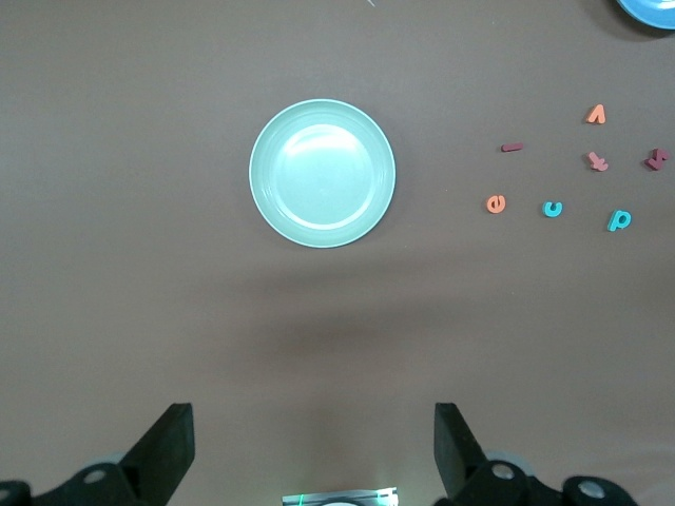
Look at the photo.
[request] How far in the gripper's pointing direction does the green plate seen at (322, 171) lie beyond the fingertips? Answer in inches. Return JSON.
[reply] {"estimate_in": 16.6}
